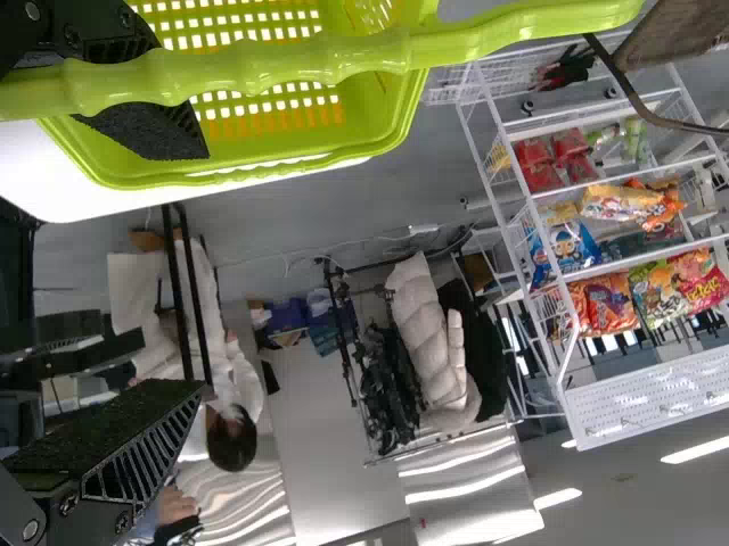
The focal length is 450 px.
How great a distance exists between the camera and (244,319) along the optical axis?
3854 mm

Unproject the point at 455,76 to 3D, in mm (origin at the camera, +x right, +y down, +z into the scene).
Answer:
(358, -753, 1745)

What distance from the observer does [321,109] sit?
39.9 cm

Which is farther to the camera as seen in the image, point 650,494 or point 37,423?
point 650,494

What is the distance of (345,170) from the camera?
2.355 m

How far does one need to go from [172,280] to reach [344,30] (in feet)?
5.192

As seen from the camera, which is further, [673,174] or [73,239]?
[73,239]

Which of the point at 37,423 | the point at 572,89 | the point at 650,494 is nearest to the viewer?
the point at 37,423

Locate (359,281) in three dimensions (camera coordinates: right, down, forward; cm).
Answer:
(-3.5, 10.9, 379.0)

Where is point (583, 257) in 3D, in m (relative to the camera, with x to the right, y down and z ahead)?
(0.768, -0.038, 1.554)

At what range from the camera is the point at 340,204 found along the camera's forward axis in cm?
270.1

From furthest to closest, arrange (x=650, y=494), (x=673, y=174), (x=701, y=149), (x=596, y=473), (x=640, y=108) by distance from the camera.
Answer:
(x=596, y=473) > (x=650, y=494) > (x=701, y=149) > (x=673, y=174) > (x=640, y=108)

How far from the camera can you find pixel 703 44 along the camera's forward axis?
1.307 metres

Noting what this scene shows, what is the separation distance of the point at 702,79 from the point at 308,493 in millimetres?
4644

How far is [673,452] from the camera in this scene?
5405 mm

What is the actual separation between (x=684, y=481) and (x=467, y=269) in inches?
128.76

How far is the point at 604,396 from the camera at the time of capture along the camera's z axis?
149.5 cm

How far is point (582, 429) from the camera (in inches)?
57.59

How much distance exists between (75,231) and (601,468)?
621.7 cm

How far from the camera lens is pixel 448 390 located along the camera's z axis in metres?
3.236

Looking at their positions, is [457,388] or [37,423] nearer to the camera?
[37,423]

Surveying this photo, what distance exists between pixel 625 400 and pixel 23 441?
1.743 meters

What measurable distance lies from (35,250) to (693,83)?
11.668 feet
